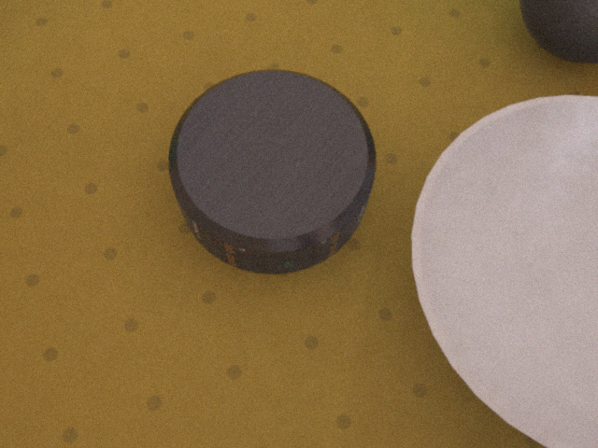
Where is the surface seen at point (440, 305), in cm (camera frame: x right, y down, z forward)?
(5.5, 3.2, 24.6)

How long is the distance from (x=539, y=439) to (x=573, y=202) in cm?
11.8

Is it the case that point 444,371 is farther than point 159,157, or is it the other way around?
point 159,157

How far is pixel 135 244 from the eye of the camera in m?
0.274

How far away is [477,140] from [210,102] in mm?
111

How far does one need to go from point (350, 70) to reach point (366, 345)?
0.137 meters

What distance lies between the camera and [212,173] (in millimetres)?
250

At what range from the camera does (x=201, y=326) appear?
261 mm

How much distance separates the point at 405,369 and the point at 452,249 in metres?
0.053

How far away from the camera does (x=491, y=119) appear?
256 millimetres

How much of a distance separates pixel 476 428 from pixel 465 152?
0.363 ft

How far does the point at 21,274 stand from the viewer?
10.53 inches

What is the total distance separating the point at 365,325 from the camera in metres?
0.263

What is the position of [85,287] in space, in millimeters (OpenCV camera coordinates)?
(-90, 27, 266)

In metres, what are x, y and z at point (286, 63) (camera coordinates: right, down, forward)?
(-0.006, -0.080, 0.314)

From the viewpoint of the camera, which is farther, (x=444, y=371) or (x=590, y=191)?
(x=590, y=191)

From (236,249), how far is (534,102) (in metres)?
0.136

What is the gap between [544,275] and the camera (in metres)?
0.270

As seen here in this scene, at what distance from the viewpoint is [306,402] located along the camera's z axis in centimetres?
25.1

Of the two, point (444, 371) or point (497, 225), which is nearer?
point (444, 371)

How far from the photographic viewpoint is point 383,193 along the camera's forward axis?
287 mm
